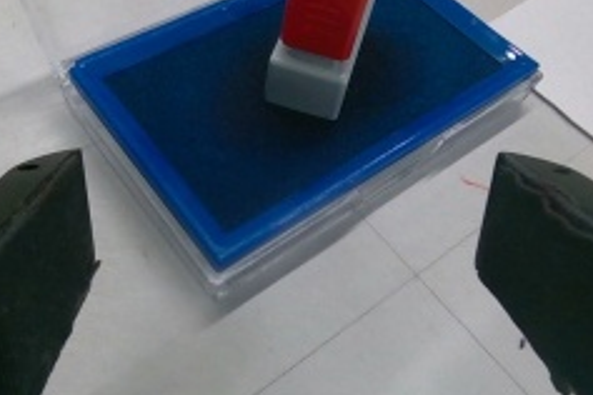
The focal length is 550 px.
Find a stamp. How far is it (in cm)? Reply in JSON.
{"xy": [326, 23], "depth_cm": 14.0}
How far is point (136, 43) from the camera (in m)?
0.171
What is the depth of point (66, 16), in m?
0.198
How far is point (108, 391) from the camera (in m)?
0.134
